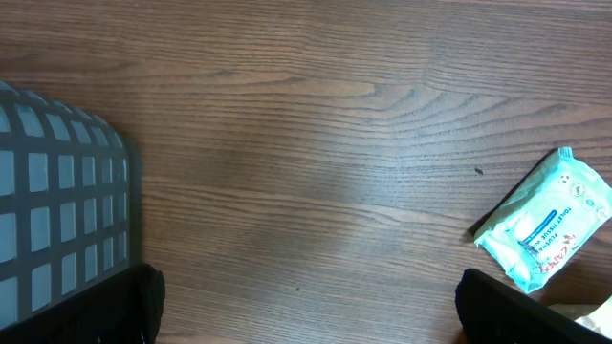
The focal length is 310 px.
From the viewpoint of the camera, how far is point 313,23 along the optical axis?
1.039 feet

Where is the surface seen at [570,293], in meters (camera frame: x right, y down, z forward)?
(0.261, 0.120, 0.304)

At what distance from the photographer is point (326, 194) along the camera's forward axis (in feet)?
1.05

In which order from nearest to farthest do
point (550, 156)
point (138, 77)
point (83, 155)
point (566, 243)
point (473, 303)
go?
1. point (473, 303)
2. point (83, 155)
3. point (566, 243)
4. point (550, 156)
5. point (138, 77)

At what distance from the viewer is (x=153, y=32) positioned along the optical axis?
33.0 cm

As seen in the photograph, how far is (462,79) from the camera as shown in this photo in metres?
0.31

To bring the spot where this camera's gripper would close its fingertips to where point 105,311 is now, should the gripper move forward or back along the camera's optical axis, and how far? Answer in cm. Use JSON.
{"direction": "back", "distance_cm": 2.2}

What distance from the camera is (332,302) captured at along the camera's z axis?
0.32 metres

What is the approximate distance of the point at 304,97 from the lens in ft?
1.05

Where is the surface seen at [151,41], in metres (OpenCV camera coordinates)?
(-0.167, -0.140, 0.330)

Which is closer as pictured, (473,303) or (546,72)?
(473,303)

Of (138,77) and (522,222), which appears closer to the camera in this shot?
(522,222)

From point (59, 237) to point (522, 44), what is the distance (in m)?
0.43

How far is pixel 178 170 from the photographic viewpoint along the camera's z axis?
0.33m

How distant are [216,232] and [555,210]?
32.7 centimetres

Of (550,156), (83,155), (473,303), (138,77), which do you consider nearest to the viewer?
(473,303)

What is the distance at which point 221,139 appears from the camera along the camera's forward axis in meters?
0.33

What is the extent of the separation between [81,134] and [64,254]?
0.09 meters

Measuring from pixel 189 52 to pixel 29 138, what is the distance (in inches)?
7.24

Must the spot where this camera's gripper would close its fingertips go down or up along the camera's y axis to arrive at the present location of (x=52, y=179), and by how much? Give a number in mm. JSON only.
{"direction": "up", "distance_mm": 29}

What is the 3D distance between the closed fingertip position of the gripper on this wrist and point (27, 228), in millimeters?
185

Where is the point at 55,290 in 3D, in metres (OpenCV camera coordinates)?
(-0.166, 0.078, 0.204)

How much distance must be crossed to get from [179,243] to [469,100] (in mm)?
334

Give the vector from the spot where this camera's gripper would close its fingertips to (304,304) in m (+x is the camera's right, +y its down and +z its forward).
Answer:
(-0.002, 0.105, 0.229)

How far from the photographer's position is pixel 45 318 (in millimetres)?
61

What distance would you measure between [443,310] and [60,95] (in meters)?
0.47

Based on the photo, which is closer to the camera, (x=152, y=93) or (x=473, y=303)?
(x=473, y=303)
